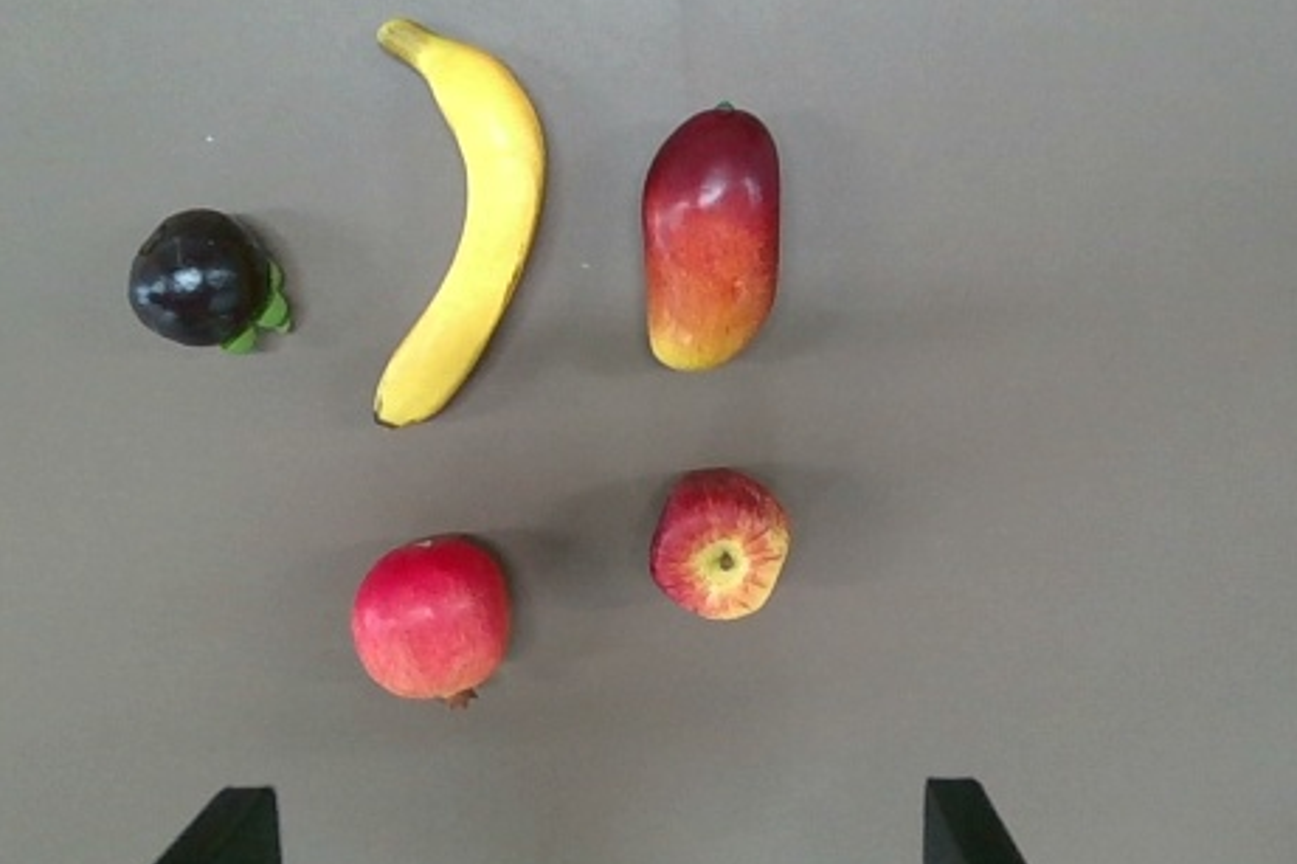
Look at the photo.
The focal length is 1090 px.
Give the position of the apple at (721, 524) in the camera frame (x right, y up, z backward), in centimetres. 2.0, -6.1, -51.7
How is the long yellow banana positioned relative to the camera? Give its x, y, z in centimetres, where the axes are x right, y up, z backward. -8.7, 13.1, -48.9
